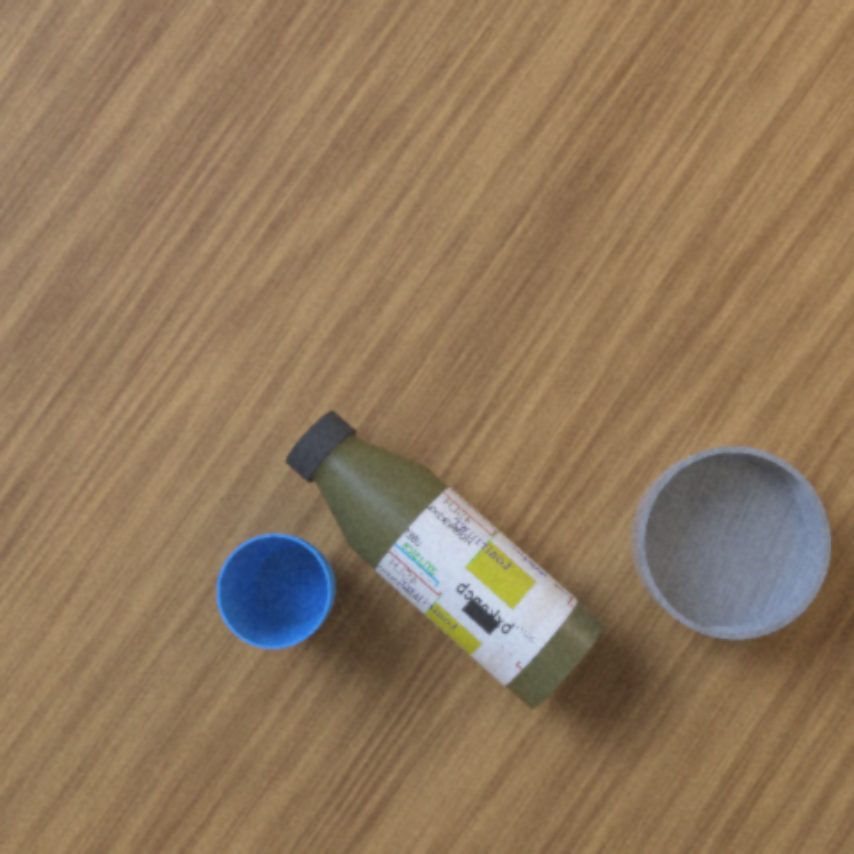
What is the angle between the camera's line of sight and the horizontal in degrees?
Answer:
83°
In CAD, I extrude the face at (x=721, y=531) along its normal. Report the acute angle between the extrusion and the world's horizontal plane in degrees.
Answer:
90°
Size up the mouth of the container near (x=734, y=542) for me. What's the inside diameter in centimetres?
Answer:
7.4 cm
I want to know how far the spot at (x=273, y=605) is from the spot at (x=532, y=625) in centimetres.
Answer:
11.9 cm
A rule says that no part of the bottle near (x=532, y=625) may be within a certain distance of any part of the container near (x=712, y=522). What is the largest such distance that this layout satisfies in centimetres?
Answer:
2.4 cm
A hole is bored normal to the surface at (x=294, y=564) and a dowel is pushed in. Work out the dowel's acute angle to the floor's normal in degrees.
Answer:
0°
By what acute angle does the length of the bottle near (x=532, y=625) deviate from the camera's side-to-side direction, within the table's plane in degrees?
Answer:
42°
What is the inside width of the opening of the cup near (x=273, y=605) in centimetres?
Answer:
4.4 cm
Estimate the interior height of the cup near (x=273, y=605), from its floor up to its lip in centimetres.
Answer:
4.0 cm
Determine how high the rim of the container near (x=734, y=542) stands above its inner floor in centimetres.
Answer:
2.9 cm
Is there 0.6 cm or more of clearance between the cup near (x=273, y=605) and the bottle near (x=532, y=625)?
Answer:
yes
